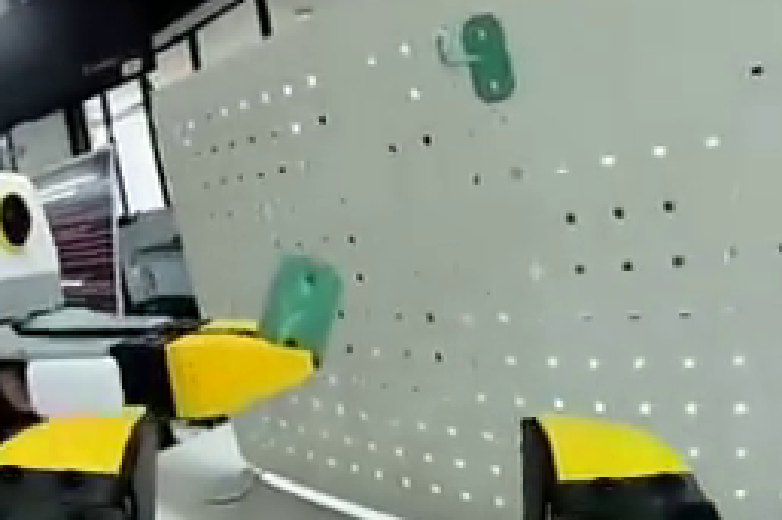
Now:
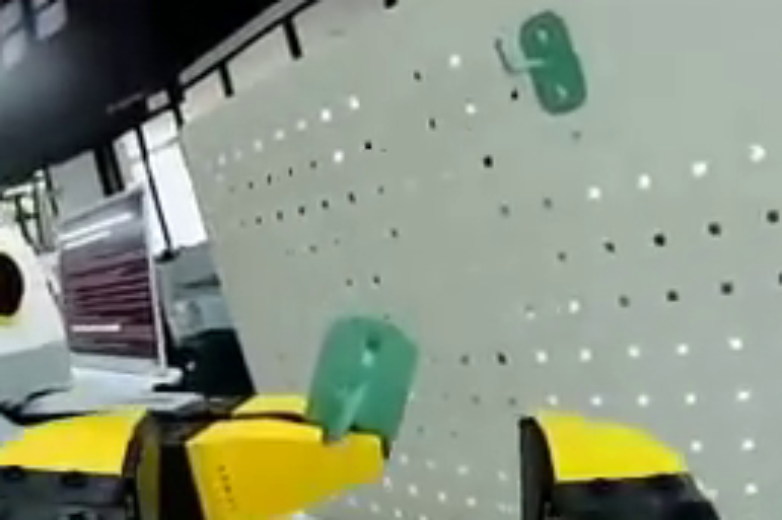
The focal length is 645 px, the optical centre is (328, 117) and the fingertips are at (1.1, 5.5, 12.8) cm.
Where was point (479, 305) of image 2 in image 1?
[421, 270]
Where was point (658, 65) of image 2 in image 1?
[589, 66]
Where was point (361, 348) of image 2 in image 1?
[300, 282]
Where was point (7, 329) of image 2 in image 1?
[17, 257]
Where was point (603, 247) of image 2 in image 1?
[538, 223]
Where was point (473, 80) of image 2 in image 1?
[418, 68]
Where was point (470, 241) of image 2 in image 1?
[411, 211]
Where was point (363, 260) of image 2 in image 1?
[314, 223]
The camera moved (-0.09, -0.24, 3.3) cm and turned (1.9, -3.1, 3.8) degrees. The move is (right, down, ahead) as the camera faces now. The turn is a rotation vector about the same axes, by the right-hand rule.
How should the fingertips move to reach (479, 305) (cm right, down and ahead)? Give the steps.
Match in image 1: (421, 270)
Lens distortion: too large to triangulate
Estimated depth ≈ 32.1 cm
Right of the camera ≈ 7.9 cm
Down from the camera ≈ 9.8 cm
From the fingertips = (right, down, depth) − fingertips = (7.9, 9.8, 32.1) − (1.1, 5.5, 12.8) = (6.8, 4.3, 19.3) cm
Between the fingers? no
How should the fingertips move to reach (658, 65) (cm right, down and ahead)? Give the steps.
Match in image 1: (589, 66)
Lens distortion: too large to triangulate
Estimated depth ≈ 23.4 cm
Right of the camera ≈ 13.2 cm
Down from the camera ≈ -2.1 cm
From the fingertips = (right, down, depth) − fingertips = (13.2, -2.1, 23.4) − (1.1, 5.5, 12.8) = (12.1, -7.6, 10.6) cm
Between the fingers? no
